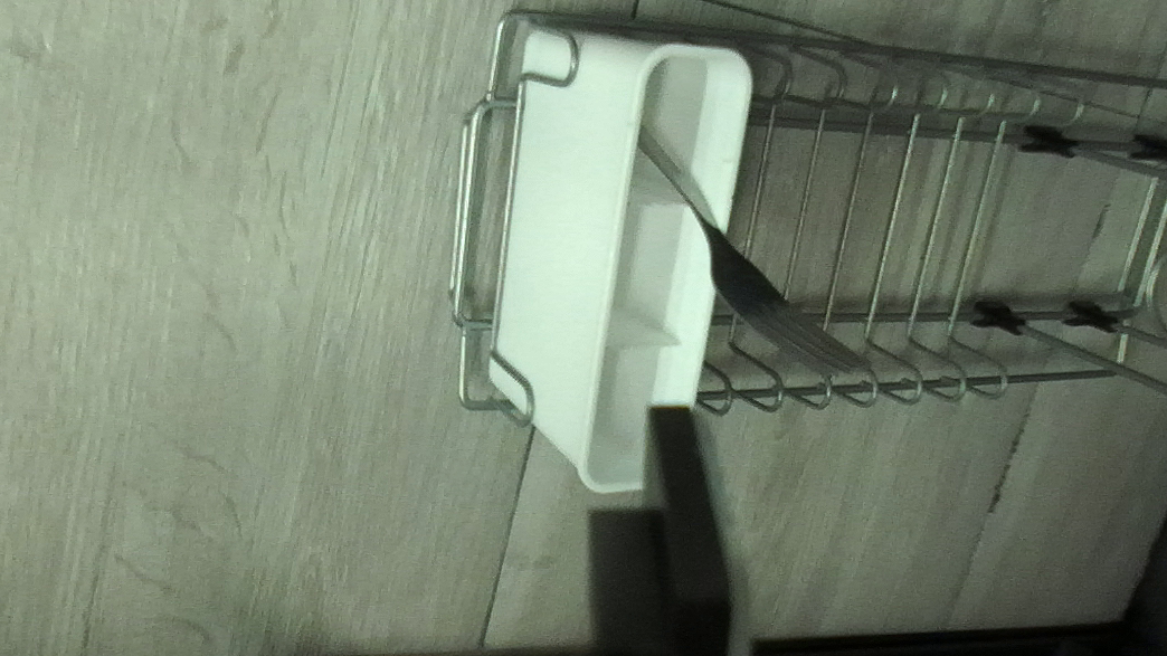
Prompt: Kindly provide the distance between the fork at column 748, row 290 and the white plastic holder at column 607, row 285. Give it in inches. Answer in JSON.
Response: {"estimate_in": 1.9}

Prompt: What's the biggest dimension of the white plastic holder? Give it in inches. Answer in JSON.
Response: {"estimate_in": 6.0}

